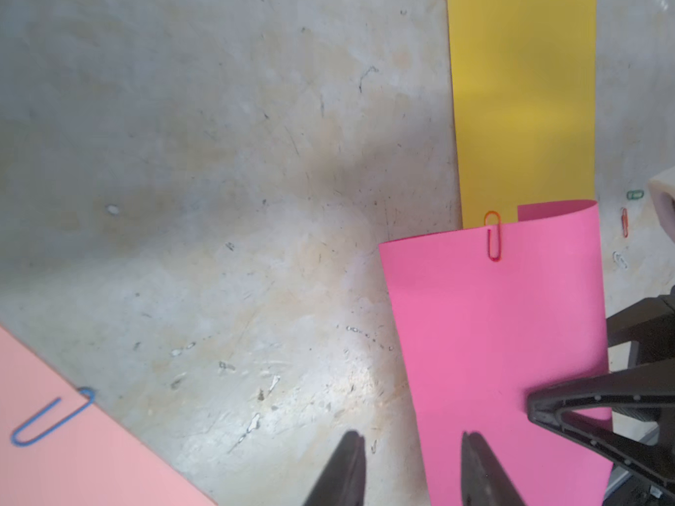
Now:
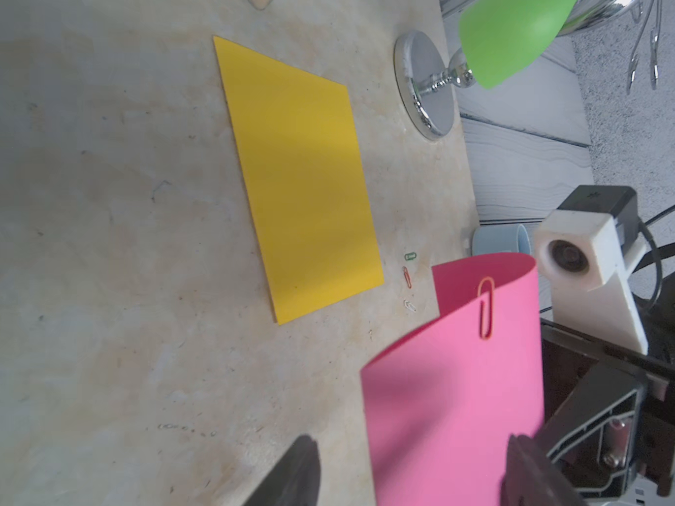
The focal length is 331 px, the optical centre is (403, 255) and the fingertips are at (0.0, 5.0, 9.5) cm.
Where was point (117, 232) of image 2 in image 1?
[326, 121]
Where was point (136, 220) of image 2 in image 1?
[343, 110]
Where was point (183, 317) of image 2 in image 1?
[376, 224]
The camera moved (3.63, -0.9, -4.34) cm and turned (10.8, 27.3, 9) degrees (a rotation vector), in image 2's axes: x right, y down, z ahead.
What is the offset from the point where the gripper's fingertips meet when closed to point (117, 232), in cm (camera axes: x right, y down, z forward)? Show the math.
Match in image 1: (326, 121)
Lens distortion: small, but non-square pixels can throw off triangulation
Estimated depth ≈ 18.3 cm
Right of the camera = (x - centre x) * depth / focal length = (117 - 403) * 18.3 / 331 = -15.8 cm
Down from the camera = (y - centre y) * depth / focal length = (232 - 255) * 18.3 / 331 = -1.3 cm
Offset = (right, down, depth) - fingertips = (-15.8, -1.3, 18.3) - (0.0, 5.0, 9.5) = (-15.8, -6.3, 8.8) cm
Would the fingertips close on that exact spot? no
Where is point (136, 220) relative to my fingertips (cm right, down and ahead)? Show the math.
Match in image 1: (343, 110)
Lens distortion: small, but non-square pixels can throw off triangulation
Estimated depth ≈ 19.1 cm
Right of the camera ≈ -15.5 cm
Down from the camera ≈ -1.9 cm
Offset = (right, down, depth) - fingertips = (-15.5, -1.9, 19.1) - (0.0, 5.0, 9.5) = (-15.5, -6.9, 9.6) cm
Would the fingertips close on that exact spot? no
